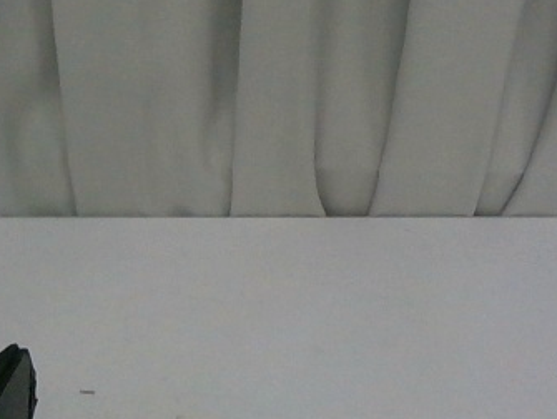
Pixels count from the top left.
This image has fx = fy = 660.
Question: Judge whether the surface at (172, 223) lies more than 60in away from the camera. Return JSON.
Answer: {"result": false}

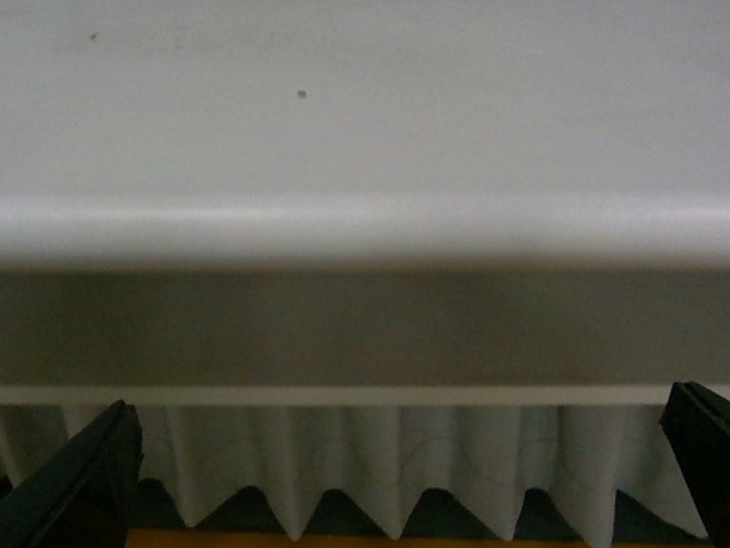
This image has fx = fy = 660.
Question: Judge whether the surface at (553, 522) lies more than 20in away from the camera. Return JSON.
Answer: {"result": true}

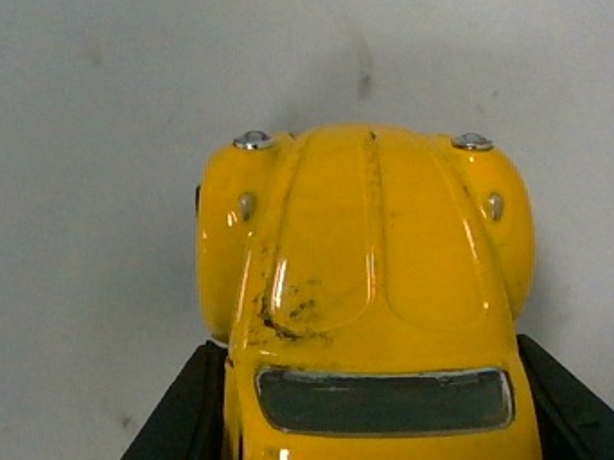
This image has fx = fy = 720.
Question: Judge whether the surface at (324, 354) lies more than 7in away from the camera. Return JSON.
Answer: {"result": false}

